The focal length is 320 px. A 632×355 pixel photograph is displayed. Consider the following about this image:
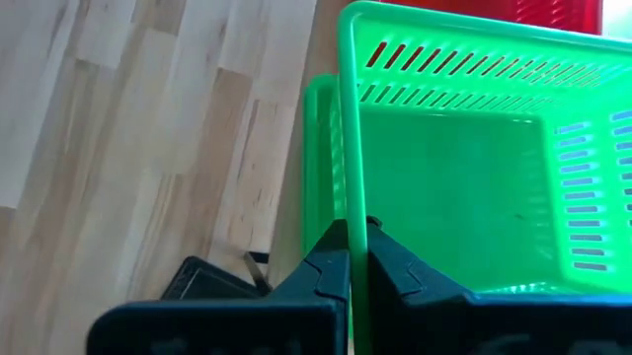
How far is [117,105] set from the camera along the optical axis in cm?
30.4

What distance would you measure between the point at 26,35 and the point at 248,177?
0.233 m

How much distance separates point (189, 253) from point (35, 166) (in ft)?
0.504

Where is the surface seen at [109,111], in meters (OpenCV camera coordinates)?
(-0.202, -0.064, 0.301)

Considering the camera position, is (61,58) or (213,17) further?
(213,17)

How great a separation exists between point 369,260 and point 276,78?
12.34 inches

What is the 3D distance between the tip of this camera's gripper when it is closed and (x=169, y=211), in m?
0.260

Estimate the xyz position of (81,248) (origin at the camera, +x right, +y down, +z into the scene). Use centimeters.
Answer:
(-21.8, 6.3, 28.7)

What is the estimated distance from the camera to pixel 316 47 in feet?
1.235

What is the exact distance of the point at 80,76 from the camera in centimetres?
29.5

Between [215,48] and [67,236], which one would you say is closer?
[67,236]

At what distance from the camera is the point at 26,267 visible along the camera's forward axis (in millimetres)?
273

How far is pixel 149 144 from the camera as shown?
1.020ft

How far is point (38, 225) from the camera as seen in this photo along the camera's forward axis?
0.278 meters

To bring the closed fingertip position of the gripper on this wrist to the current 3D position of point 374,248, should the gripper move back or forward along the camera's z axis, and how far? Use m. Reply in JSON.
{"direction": "back", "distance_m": 0.026}

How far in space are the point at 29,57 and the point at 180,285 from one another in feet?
0.811

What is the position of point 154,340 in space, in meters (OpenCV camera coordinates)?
(-0.019, 0.018, 0.036)

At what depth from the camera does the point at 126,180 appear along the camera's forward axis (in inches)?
11.91

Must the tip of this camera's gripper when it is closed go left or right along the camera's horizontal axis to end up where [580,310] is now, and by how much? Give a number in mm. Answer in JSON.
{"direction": "right", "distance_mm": 18}

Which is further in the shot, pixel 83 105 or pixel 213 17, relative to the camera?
pixel 213 17

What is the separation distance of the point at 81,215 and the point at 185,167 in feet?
0.324

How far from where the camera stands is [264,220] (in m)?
0.344

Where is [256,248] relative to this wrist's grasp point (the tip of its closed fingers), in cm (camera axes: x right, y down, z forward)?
(-8.0, 5.6, 23.0)

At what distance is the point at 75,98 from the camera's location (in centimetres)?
29.3

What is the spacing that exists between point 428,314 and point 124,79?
35.0cm
